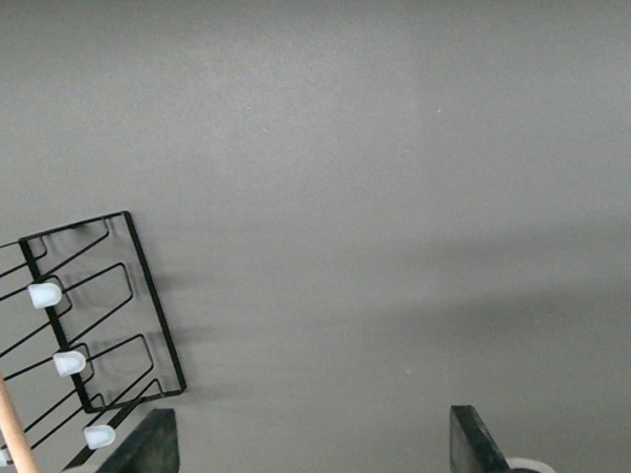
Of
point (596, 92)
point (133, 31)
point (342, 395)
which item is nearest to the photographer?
point (596, 92)

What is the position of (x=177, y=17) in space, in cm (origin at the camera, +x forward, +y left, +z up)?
(48.7, 13.7, 22.0)

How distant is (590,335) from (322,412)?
12.57 inches

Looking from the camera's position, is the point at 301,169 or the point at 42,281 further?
the point at 42,281

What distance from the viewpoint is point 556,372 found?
506mm

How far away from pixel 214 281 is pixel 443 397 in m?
0.296

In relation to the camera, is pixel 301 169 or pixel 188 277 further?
pixel 188 277

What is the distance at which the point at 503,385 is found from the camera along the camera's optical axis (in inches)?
20.31

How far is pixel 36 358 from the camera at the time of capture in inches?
22.62

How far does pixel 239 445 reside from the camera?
56.6 centimetres

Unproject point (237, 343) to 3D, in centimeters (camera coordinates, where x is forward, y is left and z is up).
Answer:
(54.2, 8.9, -12.5)

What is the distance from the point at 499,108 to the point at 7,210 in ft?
1.791

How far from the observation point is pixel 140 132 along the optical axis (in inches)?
20.18

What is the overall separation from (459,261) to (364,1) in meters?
0.280

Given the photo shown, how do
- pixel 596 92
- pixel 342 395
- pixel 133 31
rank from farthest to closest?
pixel 342 395 > pixel 133 31 > pixel 596 92

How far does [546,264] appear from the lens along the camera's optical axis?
1.599ft

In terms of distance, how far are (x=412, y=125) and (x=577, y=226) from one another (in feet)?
0.674

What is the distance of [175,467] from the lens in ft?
0.496

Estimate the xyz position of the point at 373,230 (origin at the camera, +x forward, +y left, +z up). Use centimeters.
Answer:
(50.2, -6.3, 0.6)

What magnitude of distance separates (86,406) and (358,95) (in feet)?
1.597

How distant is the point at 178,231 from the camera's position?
1.729ft

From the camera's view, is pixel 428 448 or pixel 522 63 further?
pixel 428 448

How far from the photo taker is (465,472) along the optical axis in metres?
0.126
